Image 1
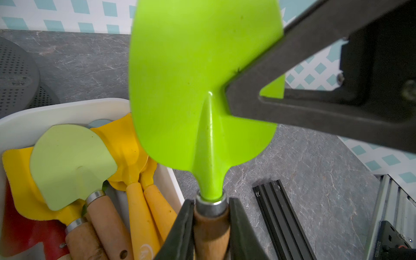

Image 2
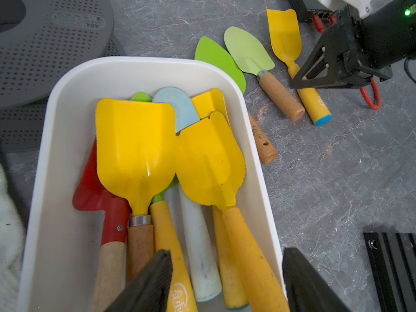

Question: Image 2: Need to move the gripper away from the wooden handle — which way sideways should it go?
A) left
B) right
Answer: A

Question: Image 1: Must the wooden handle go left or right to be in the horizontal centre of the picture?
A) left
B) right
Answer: B

